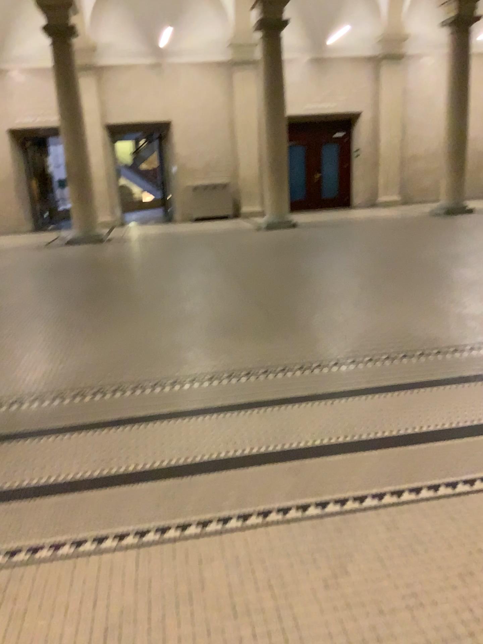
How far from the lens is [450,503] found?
211 centimetres

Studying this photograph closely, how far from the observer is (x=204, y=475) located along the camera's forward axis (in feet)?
8.00

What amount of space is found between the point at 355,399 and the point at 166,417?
110cm

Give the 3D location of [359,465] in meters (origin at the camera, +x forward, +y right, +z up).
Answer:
(2.39, 0.53, -0.67)

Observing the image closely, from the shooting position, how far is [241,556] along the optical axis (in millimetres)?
1870

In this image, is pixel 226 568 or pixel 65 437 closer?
pixel 226 568

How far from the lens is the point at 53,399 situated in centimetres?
333

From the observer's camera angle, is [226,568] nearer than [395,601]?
No

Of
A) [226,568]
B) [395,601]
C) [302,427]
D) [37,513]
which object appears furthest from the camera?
[302,427]

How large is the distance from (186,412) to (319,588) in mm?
1511

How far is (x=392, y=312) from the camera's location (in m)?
4.78

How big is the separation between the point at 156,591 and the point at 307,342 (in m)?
2.74

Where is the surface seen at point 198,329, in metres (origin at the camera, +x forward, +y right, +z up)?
(4.65, -0.36, -0.13)

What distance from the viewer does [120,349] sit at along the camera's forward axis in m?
4.16

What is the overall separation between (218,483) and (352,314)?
2800 millimetres

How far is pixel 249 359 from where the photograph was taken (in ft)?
13.0

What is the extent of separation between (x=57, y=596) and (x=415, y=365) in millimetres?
2568

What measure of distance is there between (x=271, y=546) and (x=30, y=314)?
374cm

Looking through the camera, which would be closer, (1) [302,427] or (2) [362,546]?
(2) [362,546]

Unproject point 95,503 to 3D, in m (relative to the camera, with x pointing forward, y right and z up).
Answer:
(2.23, -0.60, -0.78)

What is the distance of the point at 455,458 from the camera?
7.67 feet

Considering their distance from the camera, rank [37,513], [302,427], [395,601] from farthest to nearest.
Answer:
[302,427]
[37,513]
[395,601]

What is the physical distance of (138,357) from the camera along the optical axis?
4020mm
